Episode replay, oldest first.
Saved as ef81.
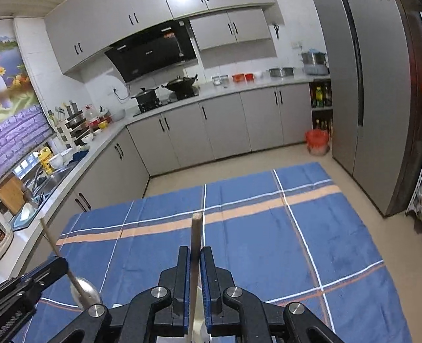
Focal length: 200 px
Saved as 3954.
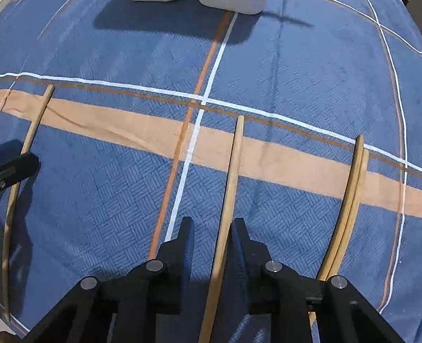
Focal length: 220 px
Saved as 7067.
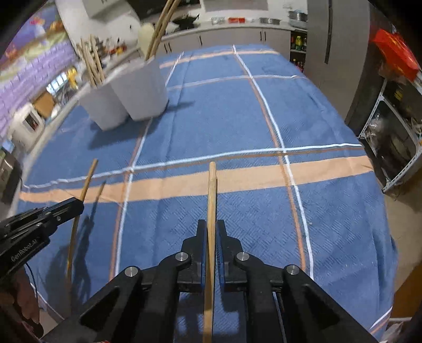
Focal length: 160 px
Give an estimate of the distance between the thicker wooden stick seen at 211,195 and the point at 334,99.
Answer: about 64.5 in
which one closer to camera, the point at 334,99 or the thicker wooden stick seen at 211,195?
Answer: the thicker wooden stick seen at 211,195
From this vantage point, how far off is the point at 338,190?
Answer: about 5.2 in
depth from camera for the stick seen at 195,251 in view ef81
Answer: about 4.4 in
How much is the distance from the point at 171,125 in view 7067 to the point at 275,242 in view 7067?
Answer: about 8.0 in
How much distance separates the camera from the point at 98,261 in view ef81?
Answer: about 15.0 in
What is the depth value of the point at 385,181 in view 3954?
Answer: about 5.3 in
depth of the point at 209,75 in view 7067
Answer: about 11.8 in
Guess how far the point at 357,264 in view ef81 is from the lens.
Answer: about 9.6 in
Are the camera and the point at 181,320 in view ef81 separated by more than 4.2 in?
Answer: nope
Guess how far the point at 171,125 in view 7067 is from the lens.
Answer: about 8.9 in
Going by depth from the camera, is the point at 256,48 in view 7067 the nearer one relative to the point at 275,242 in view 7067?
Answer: nope
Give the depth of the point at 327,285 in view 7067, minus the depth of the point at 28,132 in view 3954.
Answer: -1.9 in
